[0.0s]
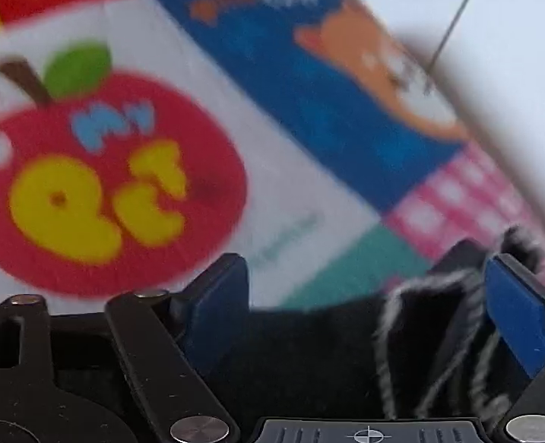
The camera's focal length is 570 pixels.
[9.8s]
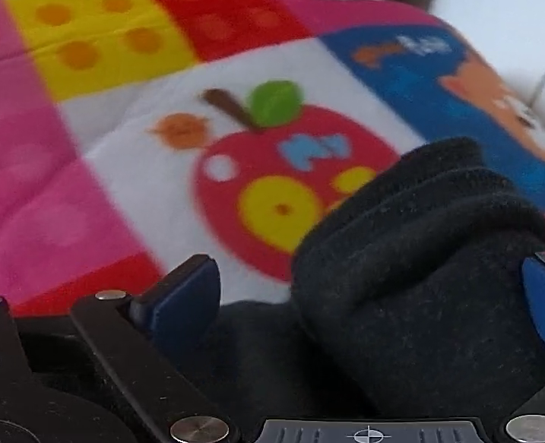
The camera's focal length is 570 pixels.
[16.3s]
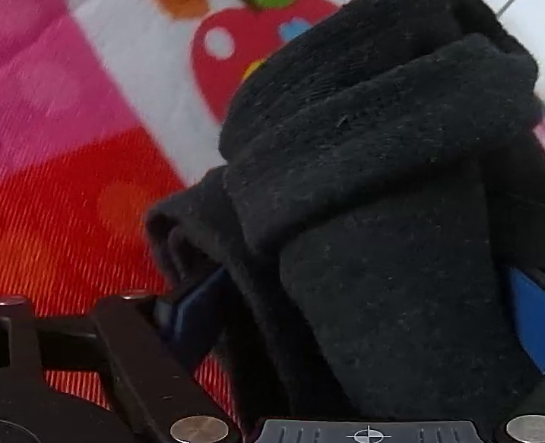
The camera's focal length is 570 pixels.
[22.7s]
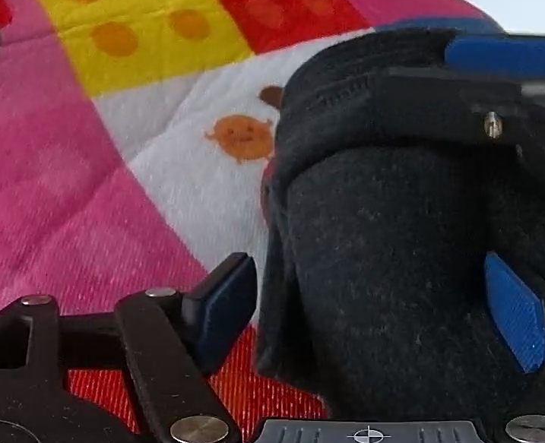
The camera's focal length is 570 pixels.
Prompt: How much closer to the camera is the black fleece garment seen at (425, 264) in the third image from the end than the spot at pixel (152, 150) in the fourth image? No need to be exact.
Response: 9 centimeters

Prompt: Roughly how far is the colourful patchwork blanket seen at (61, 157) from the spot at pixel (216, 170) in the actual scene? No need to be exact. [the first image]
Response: ~7 centimeters

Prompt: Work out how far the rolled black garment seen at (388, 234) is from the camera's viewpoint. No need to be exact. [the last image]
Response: ~14 centimeters

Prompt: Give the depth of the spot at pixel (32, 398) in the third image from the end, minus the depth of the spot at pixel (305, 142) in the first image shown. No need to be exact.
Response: -21 centimeters

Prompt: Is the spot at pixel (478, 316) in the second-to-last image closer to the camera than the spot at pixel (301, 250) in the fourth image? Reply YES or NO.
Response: YES

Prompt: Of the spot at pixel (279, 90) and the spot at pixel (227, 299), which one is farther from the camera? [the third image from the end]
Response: The spot at pixel (279, 90)

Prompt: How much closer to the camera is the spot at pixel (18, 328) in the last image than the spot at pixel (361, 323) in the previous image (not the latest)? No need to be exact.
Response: 4 centimeters

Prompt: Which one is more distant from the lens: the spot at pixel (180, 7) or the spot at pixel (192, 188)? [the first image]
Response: The spot at pixel (180, 7)

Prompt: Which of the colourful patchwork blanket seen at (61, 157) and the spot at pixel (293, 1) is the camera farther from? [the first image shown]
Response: The spot at pixel (293, 1)

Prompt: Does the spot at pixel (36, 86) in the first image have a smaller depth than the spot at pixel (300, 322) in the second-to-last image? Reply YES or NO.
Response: NO

